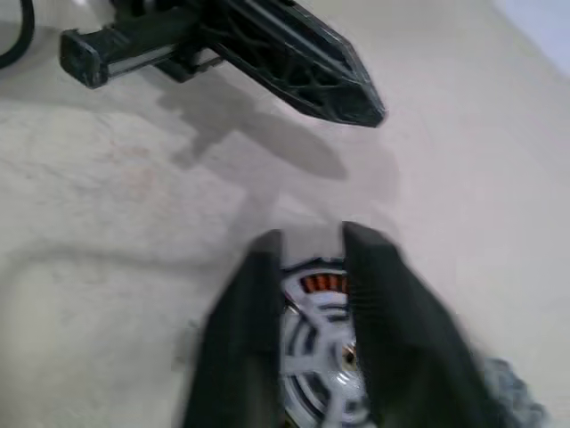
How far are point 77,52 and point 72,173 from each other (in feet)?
0.23

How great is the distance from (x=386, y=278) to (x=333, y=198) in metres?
0.14

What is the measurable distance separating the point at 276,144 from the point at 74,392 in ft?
0.51

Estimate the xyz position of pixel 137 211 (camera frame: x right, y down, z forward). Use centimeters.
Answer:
(-6.6, -0.1, 16.1)

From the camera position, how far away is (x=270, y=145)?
0.21 meters

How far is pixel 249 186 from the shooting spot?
0.629 ft

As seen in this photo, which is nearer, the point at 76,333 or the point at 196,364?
the point at 196,364

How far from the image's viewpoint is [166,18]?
0.13m

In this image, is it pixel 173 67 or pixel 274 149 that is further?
pixel 274 149

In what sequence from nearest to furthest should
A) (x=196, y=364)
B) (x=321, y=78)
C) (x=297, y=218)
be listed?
(x=196, y=364)
(x=321, y=78)
(x=297, y=218)

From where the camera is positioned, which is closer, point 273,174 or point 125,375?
point 125,375

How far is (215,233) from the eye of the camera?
0.17 metres

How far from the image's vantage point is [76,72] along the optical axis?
0.364ft

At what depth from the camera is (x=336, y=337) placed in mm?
137

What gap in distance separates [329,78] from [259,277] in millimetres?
85

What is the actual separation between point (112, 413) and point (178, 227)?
0.08 m

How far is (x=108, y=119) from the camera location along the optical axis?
179 mm

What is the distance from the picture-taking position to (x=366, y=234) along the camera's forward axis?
0.09 m

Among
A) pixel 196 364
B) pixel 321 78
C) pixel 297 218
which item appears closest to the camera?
pixel 196 364

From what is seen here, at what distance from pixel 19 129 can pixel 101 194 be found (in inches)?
1.98

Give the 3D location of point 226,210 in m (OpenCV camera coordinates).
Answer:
(-0.028, -0.002, 0.180)

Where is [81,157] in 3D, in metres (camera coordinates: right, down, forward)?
(-0.094, -0.027, 0.165)

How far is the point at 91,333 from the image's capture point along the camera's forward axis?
133 mm
